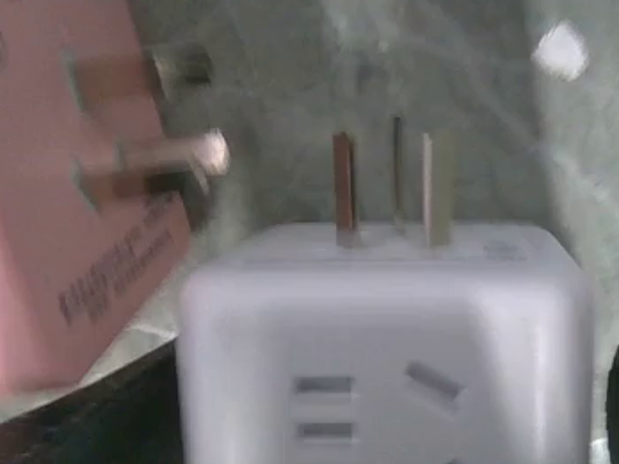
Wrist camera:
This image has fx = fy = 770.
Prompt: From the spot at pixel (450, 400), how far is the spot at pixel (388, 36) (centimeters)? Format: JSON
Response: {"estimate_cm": 7.3}

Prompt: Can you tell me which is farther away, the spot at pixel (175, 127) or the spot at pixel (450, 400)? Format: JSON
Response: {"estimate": "spot at pixel (175, 127)"}

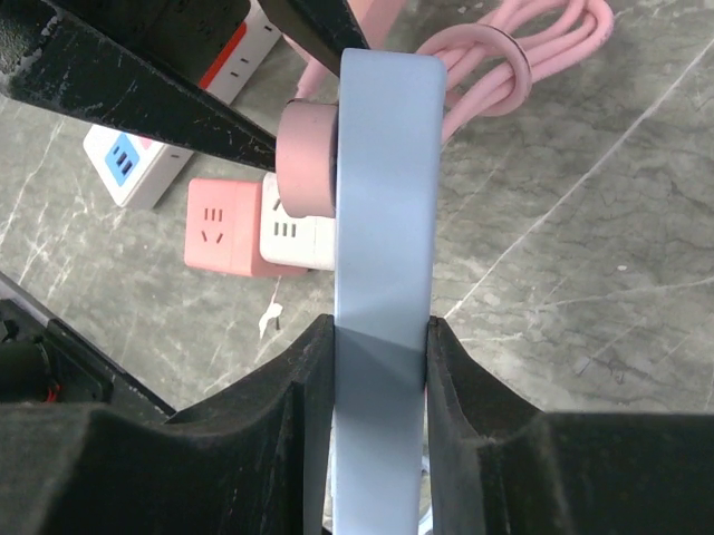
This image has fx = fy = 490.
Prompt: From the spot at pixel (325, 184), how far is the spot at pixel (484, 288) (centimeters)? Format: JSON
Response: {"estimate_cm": 17.7}

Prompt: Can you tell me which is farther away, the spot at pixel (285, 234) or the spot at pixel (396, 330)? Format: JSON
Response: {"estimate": "spot at pixel (285, 234)"}

